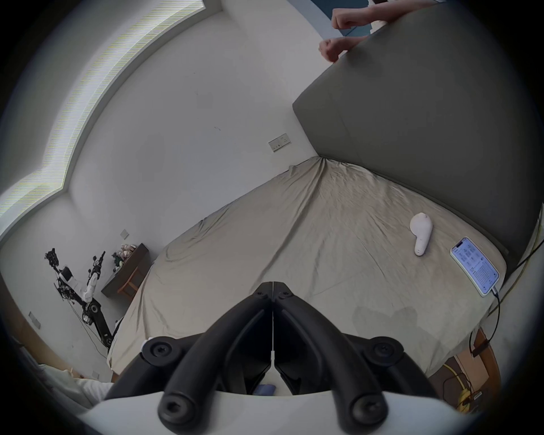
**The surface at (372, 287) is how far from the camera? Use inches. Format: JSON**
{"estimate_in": 11.4}

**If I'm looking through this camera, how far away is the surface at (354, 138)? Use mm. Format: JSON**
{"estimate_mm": 592}

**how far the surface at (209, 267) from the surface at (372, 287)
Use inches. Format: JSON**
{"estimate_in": 27.6}

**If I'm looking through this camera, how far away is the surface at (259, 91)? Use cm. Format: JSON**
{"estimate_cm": 106.3}

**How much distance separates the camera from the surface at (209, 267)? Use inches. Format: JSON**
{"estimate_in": 29.0}

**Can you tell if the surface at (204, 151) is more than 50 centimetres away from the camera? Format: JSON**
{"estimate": true}

